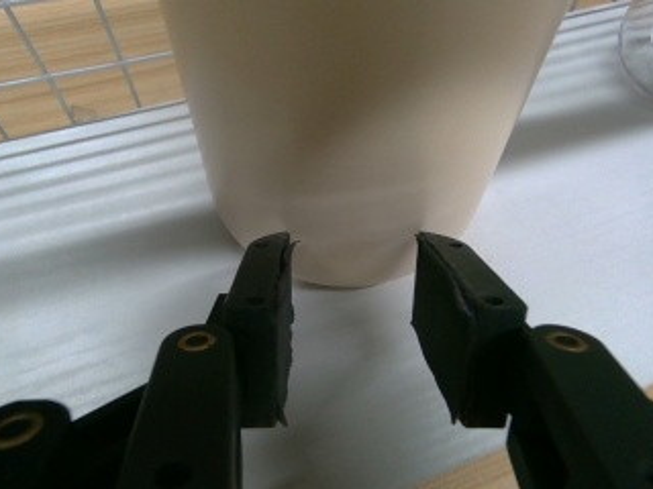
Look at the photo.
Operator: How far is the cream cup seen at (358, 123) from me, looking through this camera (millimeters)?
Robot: 85mm
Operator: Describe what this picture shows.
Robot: A black two-jaw gripper is open in front of a large cream-coloured, tapered container on a whitish surface, with a wire grid and wood-grain surface behind it.
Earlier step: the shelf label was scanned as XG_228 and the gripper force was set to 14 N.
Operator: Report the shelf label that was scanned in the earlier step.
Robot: XG_228
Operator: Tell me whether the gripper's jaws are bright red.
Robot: No, they aren't.
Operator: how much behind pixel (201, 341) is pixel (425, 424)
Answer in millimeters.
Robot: 46mm
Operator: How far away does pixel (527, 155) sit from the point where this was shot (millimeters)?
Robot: 161mm
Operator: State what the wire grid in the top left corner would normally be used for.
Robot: A wire grid like that is normally used as a rack, basket or divider to hold or separate items.
